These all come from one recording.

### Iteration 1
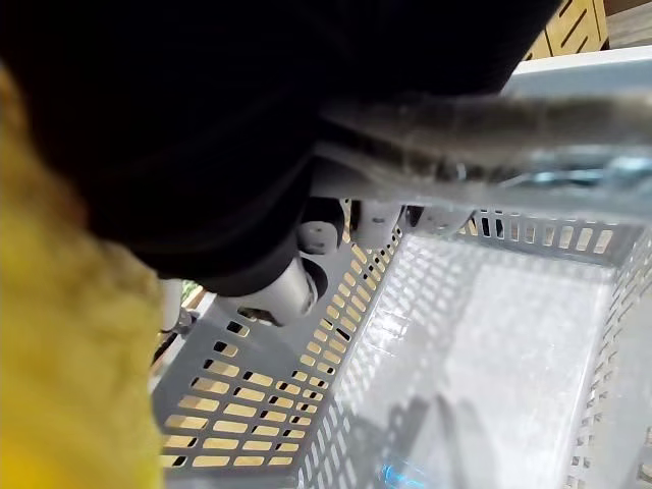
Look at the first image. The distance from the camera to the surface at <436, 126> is 2 in.

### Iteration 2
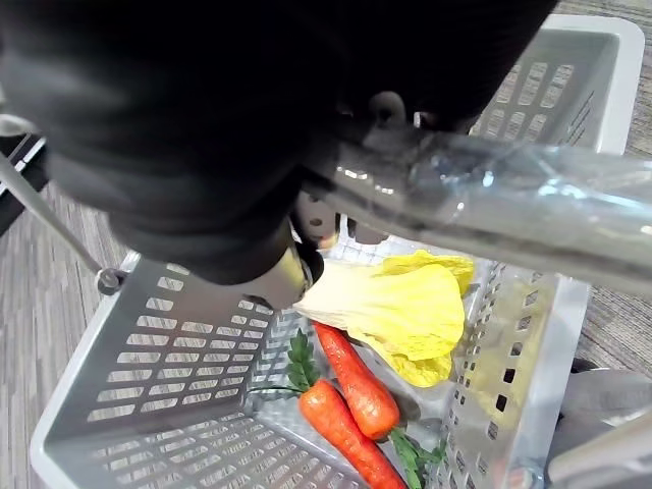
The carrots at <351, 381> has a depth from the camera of 13 in.
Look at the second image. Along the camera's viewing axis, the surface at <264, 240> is 3 in out.
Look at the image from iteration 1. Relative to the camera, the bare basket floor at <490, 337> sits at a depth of 11 in.
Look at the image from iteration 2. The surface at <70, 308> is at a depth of 36 in.
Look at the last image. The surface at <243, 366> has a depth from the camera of 14 in.
